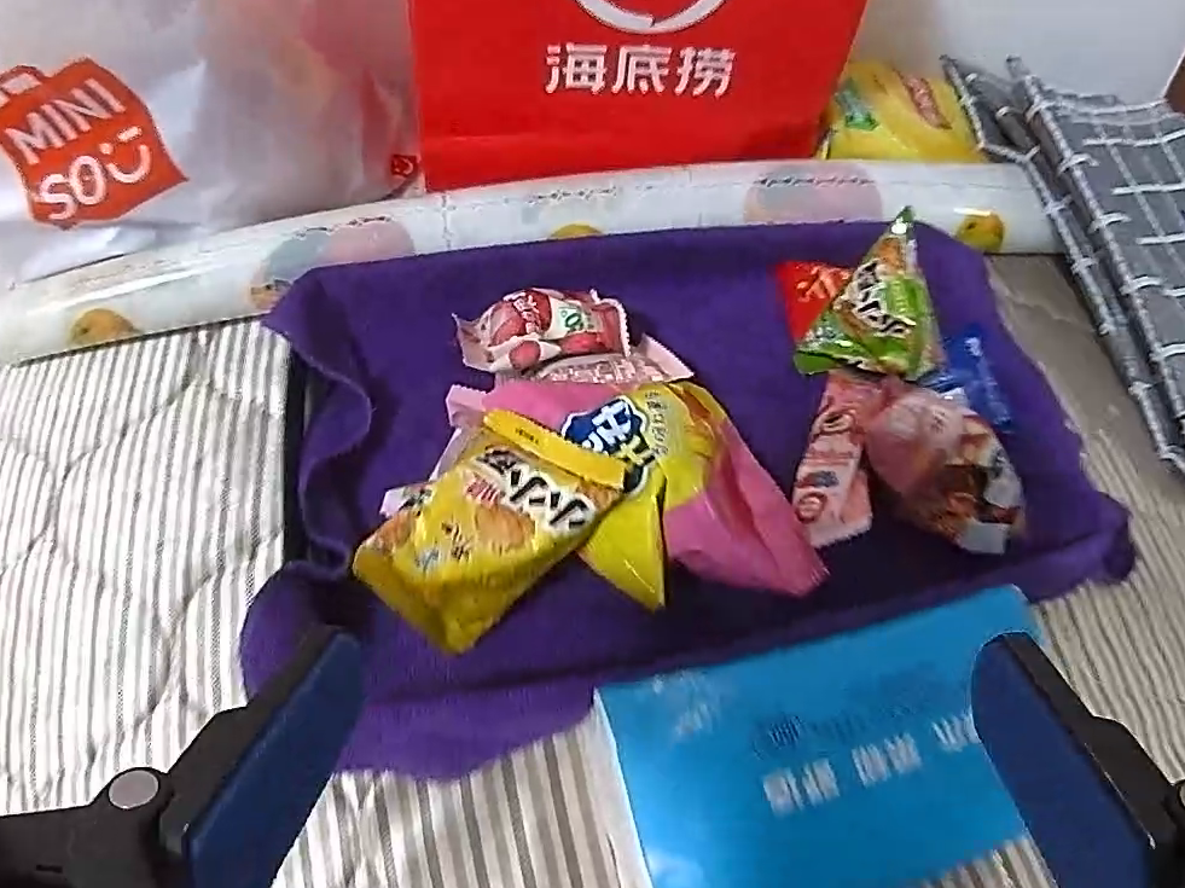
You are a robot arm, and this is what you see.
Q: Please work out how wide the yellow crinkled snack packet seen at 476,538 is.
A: From the image, the width of the yellow crinkled snack packet seen at 476,538 is estimated at 4.5 centimetres.
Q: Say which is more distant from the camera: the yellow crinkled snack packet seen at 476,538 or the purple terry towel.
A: Between the yellow crinkled snack packet seen at 476,538 and the purple terry towel, the greater distance from the camera belongs to the purple terry towel.
